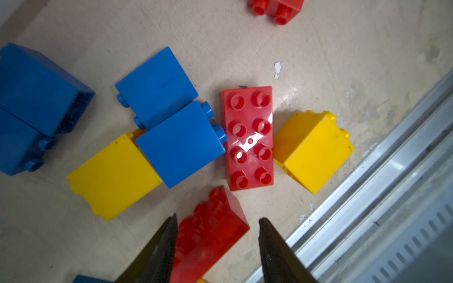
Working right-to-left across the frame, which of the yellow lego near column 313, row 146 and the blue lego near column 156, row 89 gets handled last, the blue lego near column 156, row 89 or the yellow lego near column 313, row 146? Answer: The blue lego.
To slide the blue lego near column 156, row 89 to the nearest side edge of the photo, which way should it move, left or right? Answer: Left.
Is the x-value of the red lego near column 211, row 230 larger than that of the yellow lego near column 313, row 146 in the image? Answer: No.
